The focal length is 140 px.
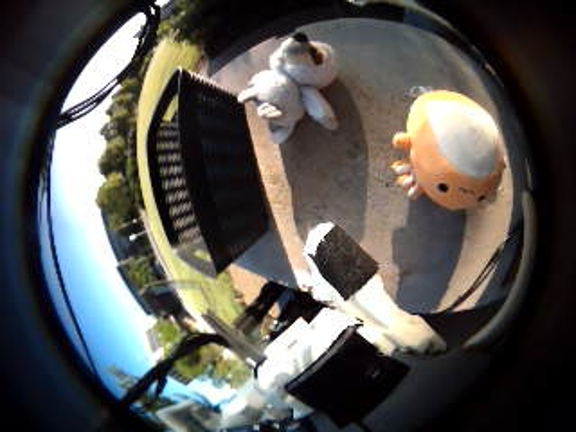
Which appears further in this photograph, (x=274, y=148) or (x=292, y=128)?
(x=274, y=148)

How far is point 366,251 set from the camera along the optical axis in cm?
20.0

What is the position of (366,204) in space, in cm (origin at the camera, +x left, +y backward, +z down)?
(-11.3, -17.8, -1.2)

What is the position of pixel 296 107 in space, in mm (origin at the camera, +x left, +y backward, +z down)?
(-11, -141, -129)

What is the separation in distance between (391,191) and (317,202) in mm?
110

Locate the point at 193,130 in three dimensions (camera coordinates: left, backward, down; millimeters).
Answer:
(121, -138, -106)

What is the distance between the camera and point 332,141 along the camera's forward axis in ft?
0.570

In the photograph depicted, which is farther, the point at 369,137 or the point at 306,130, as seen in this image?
the point at 306,130

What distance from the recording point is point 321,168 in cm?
19.4

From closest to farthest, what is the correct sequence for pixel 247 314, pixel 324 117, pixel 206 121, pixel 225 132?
pixel 324 117 → pixel 206 121 → pixel 225 132 → pixel 247 314

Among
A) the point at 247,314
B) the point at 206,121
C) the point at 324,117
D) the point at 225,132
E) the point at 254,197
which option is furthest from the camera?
the point at 247,314

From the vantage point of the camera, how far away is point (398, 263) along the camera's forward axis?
176mm

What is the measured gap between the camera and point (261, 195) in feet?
0.860

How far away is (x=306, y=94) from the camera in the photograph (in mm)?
127

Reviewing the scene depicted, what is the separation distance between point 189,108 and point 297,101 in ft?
0.469

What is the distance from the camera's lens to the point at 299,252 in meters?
0.273

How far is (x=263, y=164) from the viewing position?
241mm

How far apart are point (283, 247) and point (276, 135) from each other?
0.710ft

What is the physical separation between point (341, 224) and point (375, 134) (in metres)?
0.140

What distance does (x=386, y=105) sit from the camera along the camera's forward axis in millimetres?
120

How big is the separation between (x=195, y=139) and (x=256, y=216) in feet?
0.520

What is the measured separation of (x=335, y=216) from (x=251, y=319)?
379mm
